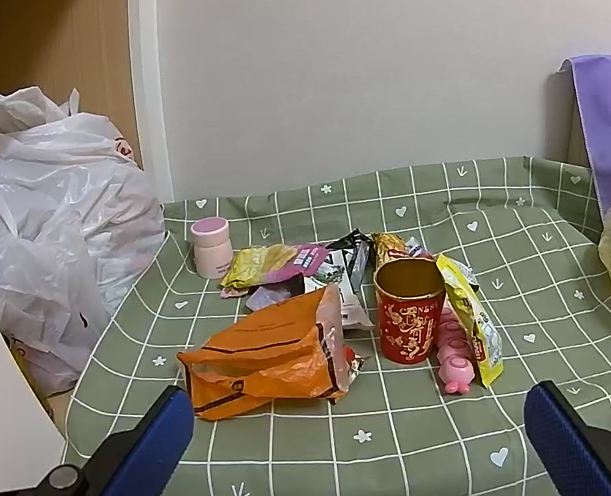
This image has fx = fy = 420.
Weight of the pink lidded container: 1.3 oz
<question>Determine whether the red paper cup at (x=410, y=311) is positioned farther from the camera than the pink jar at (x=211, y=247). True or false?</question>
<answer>False</answer>
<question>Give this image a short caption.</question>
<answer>Wrappers and a red cup on green cloth</answer>
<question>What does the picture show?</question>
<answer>Two dark blue gripper fingers point toward an orange bag, assorted wrappers, a red and gold cup and pink items on a green grid-patterned cloth.</answer>
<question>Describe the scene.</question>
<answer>A green cloth with a white grid and small hearts and flowers is spread out with a cluster of wrappers, a red and gold cup, a pink container and a pink segmented object on it. White plastic bags are piled on the left, and something purple hangs on the right. Two dark blue gripper fingers reach in from the bottom corners.</answer>
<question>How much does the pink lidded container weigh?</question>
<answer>The pink lidded container weighs 1.3 oz.</answer>
